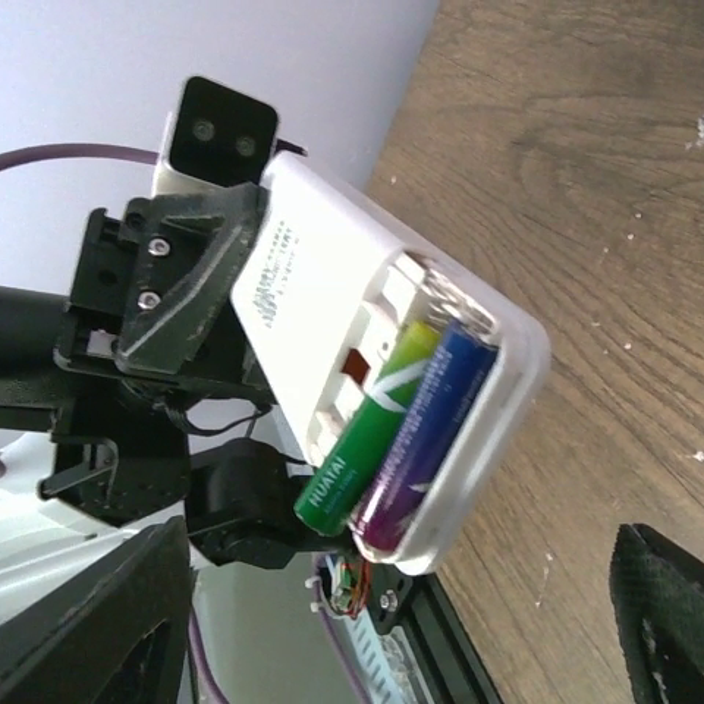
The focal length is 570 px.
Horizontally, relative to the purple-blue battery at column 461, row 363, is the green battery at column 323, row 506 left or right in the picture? left
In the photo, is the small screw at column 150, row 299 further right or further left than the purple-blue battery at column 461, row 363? left
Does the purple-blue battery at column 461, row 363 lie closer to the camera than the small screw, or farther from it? closer
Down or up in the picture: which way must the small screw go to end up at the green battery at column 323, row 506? down
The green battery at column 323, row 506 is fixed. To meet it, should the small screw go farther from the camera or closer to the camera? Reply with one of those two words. closer
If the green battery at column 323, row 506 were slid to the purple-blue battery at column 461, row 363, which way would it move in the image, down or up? up
